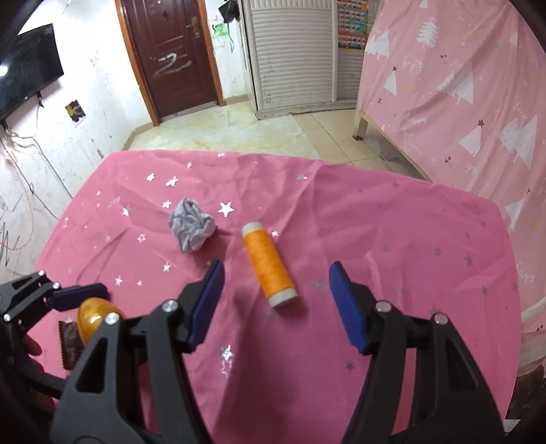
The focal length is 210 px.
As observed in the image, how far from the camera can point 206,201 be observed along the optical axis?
178 millimetres

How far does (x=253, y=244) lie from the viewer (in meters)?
0.134

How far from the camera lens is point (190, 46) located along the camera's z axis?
1.531m

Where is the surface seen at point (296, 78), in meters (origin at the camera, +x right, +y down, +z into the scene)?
(0.167, -1.188, 1.554)

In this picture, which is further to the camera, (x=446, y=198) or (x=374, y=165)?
(x=374, y=165)

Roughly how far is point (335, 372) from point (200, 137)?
194.8 centimetres

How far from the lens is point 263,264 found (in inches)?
4.94

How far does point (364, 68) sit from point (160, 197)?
4.867ft

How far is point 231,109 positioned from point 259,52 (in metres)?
0.809

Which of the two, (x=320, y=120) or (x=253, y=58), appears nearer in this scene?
(x=253, y=58)

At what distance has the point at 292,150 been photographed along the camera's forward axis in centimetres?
146.1

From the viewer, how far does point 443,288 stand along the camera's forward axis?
0.111m

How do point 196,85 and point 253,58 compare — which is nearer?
point 253,58

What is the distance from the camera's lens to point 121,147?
1741mm

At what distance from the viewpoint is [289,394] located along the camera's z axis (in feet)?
0.281

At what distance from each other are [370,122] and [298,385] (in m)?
1.494

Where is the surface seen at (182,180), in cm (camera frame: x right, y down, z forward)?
(-9.8, -3.5, 19.9)

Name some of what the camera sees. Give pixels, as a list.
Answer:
- orange thread spool (270, 265)
